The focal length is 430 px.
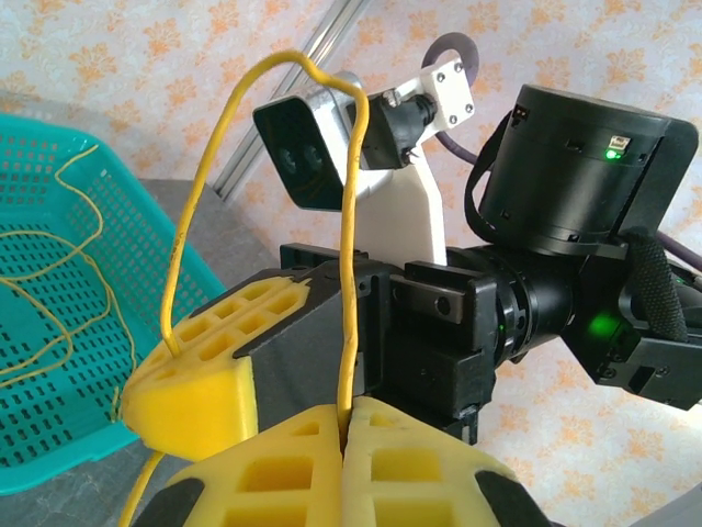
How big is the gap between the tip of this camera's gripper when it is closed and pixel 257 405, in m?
0.035

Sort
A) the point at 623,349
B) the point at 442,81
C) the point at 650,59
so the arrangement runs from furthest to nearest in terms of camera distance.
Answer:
1. the point at 650,59
2. the point at 623,349
3. the point at 442,81

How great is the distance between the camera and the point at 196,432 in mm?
117

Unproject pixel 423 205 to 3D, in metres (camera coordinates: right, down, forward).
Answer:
(0.027, -0.020, 0.149)

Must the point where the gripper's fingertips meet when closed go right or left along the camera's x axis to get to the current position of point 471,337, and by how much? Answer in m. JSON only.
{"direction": "right", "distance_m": 0.037}

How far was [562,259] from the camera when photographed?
20.2 centimetres

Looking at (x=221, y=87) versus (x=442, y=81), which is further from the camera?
(x=221, y=87)

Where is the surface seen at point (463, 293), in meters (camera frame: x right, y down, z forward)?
(0.035, 0.009, 0.130)

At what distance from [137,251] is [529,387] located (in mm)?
621

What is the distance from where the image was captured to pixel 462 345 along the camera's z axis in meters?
0.134

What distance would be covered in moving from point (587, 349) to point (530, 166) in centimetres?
9.6

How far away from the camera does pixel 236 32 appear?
637 millimetres

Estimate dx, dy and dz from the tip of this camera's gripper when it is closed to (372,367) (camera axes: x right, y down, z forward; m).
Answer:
(0.008, 0.000, 0.054)

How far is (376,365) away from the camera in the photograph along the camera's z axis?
148mm

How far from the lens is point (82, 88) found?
0.530 meters

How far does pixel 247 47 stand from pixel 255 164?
0.239m

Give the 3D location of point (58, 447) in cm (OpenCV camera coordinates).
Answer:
(-22.8, 14.5, 34.0)

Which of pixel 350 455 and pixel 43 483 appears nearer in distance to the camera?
pixel 350 455

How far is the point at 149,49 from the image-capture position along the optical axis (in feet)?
1.827

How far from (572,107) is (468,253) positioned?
6.8 centimetres

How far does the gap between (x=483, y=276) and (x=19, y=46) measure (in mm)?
549

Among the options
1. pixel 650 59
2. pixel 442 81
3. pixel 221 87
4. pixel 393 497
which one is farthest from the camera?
pixel 221 87

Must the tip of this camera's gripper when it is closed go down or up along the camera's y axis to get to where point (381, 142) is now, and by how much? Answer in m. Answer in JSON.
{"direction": "up", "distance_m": 0.073}

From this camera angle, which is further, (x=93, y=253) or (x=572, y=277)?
(x=93, y=253)

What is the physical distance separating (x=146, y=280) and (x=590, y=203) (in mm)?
439

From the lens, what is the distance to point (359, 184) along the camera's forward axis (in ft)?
0.462

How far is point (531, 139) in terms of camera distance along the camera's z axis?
0.561ft
